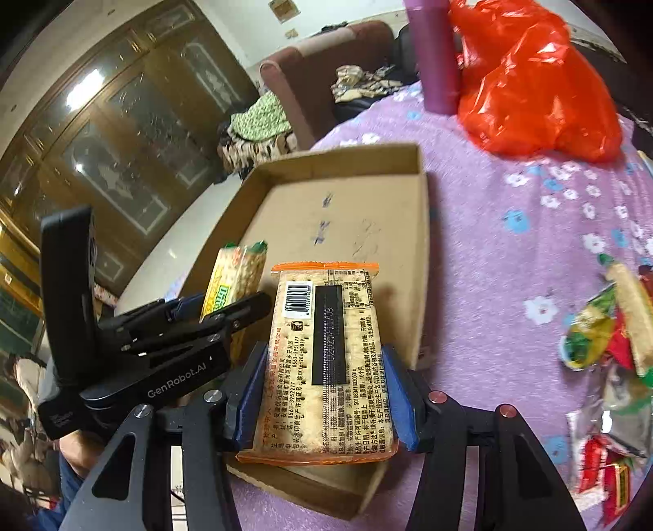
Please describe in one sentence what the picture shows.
A black gripper with blue pads holds a clear, orange-edged food package above a cardboard box on a purple floral cloth, with other packages, a plastic bag and a bottle nearby in a room with a wooden door.
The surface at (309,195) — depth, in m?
0.272 m
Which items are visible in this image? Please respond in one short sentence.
Visible items include packaged food, a cardboard box, a purple bottle, an orange-red plastic bag, colourful wrappers, a floral cloth, an armchair and a wooden door.
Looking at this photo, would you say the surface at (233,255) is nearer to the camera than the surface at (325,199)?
Yes
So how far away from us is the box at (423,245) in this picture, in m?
0.163 m
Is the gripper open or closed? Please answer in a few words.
Closed around a package.
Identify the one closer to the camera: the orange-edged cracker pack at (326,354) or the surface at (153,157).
The orange-edged cracker pack at (326,354)
